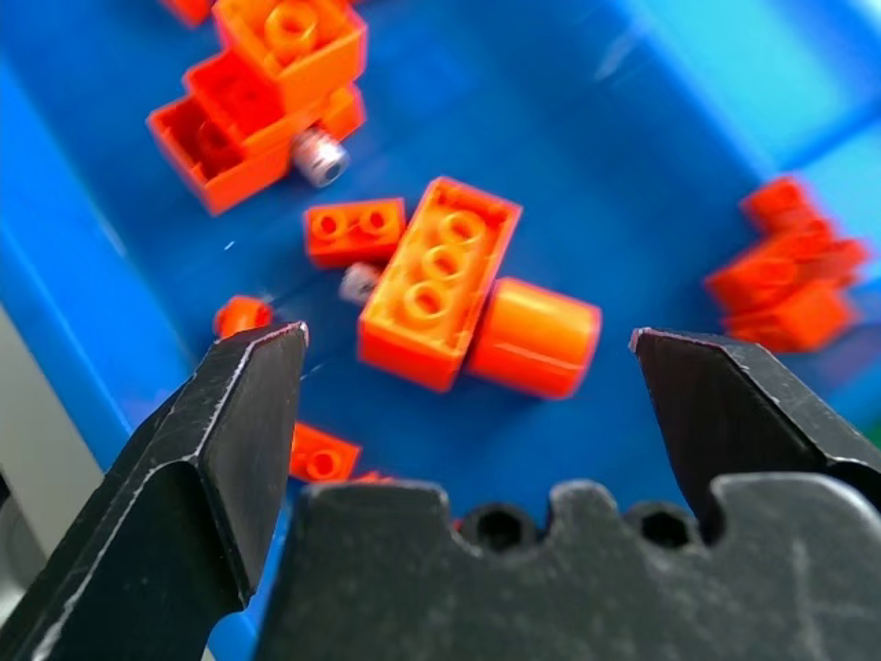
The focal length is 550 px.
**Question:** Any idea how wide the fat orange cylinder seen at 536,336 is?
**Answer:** around 0.033 meters

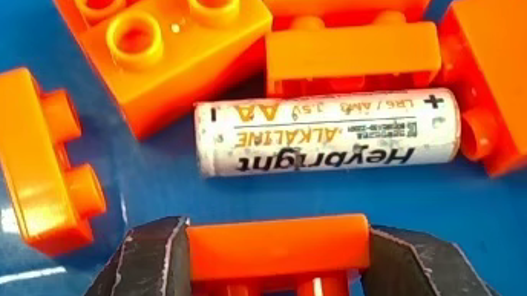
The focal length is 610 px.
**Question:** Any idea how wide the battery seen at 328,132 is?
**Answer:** around 0.012 meters

